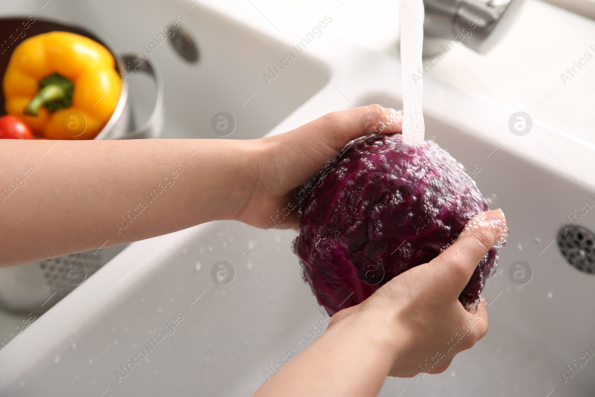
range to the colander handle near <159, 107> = 23.0 in
